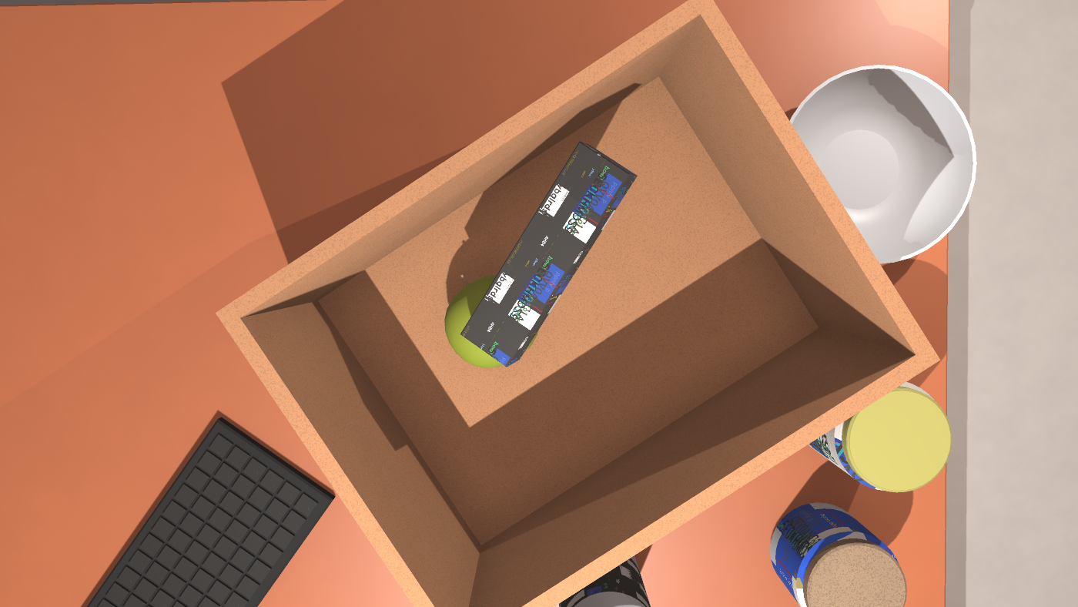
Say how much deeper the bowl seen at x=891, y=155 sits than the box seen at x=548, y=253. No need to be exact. 13 centimeters
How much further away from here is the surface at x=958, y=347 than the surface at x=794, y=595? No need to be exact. 99 centimeters
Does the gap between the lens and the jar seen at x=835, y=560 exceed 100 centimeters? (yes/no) no
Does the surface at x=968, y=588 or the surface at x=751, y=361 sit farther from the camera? the surface at x=968, y=588
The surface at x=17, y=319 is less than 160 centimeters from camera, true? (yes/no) yes
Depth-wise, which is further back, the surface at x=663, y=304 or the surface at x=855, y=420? the surface at x=663, y=304
